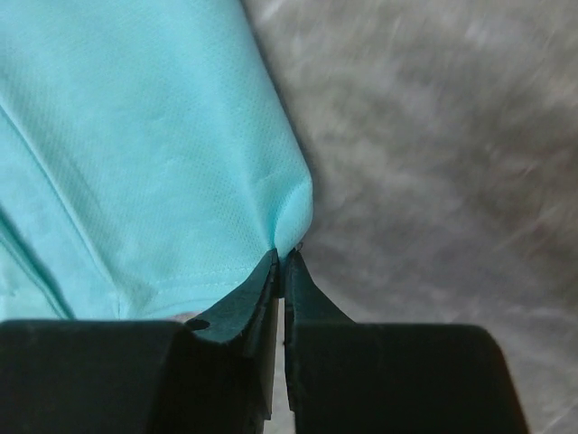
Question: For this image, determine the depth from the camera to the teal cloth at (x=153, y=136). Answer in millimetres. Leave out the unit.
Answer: 141

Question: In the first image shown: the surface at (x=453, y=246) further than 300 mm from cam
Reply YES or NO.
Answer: NO

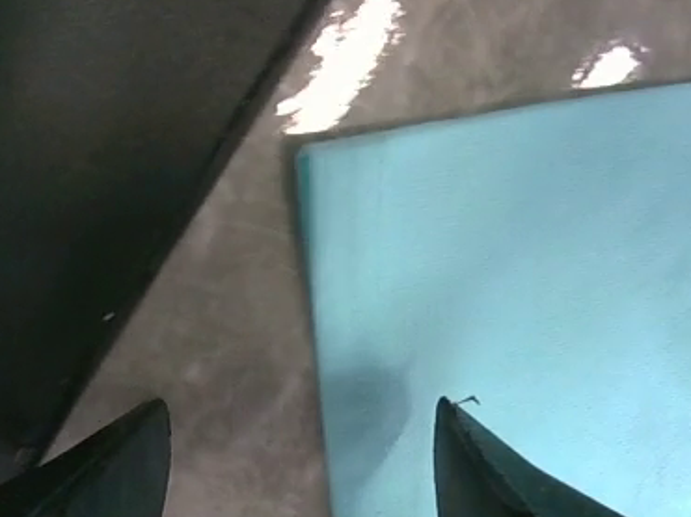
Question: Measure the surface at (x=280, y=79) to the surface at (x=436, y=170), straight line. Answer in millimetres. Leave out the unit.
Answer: 36

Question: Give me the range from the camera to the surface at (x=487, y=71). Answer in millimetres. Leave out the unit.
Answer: 150

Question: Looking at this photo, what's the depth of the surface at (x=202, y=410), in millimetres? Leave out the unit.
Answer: 151

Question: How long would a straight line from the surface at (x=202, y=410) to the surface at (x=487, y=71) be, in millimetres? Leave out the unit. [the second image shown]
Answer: 90

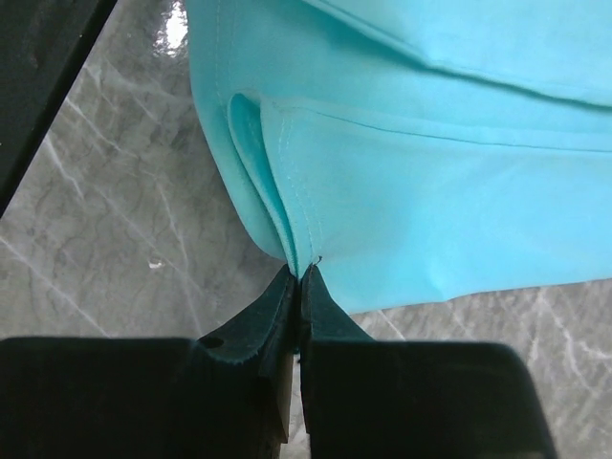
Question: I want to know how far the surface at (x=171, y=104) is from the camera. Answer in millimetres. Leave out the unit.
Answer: 190

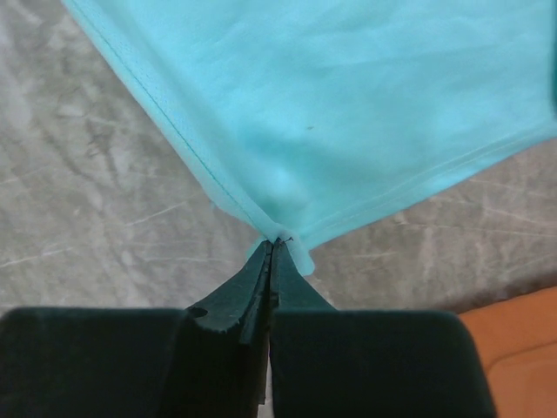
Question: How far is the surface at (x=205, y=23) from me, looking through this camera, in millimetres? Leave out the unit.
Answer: 149

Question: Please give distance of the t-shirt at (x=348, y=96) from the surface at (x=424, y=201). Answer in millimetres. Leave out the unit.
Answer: 82

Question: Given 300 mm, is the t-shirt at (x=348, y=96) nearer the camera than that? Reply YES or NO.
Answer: YES

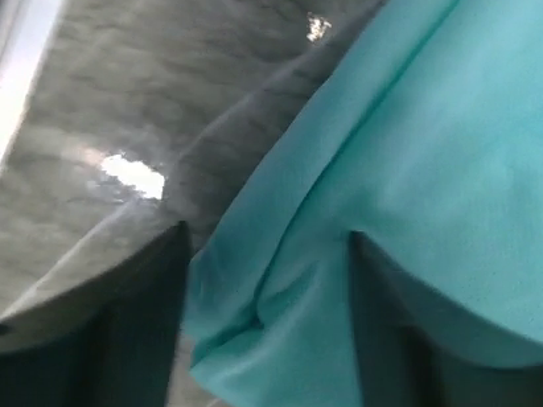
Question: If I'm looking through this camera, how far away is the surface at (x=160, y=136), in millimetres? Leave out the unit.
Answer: 160

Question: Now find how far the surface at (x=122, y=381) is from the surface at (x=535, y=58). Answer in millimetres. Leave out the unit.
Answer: 136

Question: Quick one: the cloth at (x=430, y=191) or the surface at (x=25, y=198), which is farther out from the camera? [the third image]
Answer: cloth at (x=430, y=191)

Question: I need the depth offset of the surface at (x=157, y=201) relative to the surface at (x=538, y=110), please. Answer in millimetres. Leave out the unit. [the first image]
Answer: 37

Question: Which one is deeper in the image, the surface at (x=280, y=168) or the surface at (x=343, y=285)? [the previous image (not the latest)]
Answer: surface at (x=343, y=285)

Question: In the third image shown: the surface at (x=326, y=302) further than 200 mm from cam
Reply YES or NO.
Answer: NO

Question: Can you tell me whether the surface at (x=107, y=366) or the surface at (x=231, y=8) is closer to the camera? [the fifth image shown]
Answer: surface at (x=107, y=366)

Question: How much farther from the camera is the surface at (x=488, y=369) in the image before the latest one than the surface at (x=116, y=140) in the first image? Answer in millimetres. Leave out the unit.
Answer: 36

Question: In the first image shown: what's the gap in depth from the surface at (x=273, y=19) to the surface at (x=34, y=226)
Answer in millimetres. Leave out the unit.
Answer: 59

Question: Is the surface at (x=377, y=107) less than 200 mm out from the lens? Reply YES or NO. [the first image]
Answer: YES

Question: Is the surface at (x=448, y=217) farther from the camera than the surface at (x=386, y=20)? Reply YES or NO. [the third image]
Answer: YES

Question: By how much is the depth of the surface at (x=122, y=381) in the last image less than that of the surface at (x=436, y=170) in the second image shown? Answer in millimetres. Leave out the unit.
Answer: 59

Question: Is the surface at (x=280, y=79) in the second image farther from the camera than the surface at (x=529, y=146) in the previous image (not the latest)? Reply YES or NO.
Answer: NO

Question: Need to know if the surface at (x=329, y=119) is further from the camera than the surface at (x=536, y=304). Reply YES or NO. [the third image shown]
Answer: NO

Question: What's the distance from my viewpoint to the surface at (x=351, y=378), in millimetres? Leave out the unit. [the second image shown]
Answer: 153

